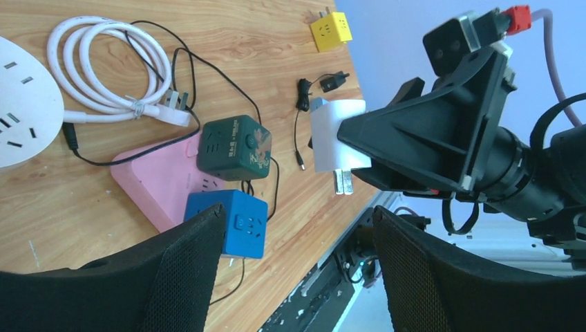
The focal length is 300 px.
Question: Is the white power strip located at (31,100) leftward or rightward of the gripper?
Answer: It's left for the white power strip located at (31,100).

Question: Measured only along the gripper's pointing direction, how far away from the fingertips is the white power strip located at (31,100)?
Answer: Something like 95 millimetres.

